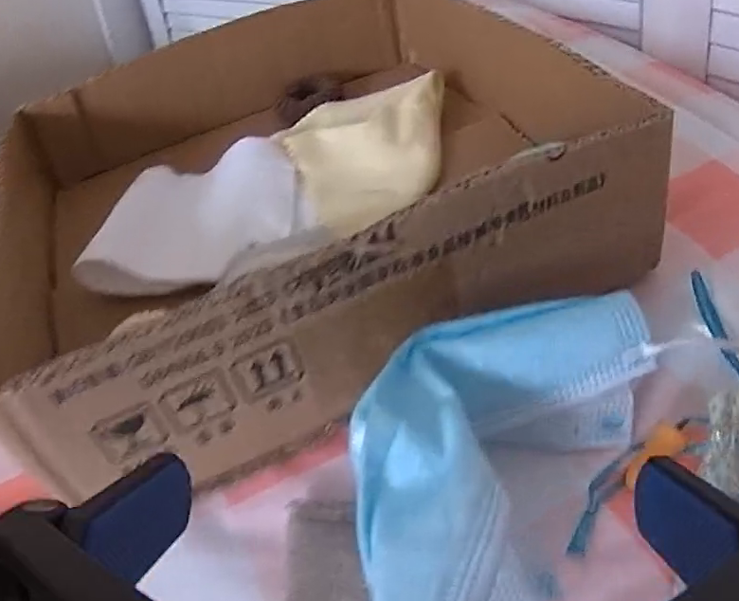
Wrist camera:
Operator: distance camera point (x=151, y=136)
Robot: ~40.3 cm
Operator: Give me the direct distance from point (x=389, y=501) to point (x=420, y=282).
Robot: ~7.3 cm
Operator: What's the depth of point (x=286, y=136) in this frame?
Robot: ~37.8 cm
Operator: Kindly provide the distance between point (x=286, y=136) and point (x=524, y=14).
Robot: ~24.2 cm
